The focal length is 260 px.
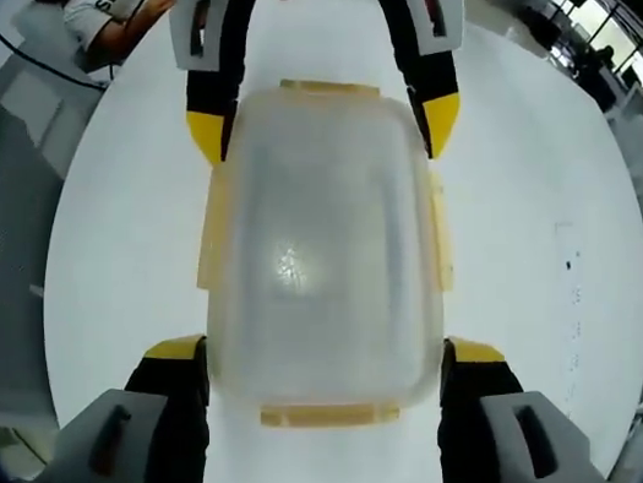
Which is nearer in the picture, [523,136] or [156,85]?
[156,85]

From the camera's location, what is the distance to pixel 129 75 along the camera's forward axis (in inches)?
8.64

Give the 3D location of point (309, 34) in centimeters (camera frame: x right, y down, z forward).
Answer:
(-1.4, -25.7, 24.9)

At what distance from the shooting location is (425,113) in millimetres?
102

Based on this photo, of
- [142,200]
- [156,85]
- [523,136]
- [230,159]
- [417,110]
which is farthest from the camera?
[523,136]

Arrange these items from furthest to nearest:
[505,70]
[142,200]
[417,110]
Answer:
[505,70]
[142,200]
[417,110]

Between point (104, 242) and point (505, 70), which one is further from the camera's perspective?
point (505, 70)

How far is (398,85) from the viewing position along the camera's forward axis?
0.768 feet

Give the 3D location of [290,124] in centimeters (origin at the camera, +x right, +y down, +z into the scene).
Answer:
(-1.7, -6.4, 13.1)

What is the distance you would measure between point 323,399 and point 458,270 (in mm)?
148

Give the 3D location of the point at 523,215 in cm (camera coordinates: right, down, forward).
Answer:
(21.0, -2.4, 20.9)

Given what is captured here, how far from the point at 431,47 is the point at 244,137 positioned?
104 millimetres

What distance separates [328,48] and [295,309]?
0.287 m

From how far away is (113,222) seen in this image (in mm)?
175

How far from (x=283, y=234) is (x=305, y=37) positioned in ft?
0.907

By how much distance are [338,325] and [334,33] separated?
0.333 m

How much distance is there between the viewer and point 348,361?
0.107 m

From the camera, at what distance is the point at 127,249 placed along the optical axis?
171mm

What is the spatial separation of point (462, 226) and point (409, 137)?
10.5cm

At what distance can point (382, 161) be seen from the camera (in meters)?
0.130

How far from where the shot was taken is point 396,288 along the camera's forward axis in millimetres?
116

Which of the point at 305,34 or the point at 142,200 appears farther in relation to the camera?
the point at 305,34

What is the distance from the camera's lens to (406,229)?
123 mm
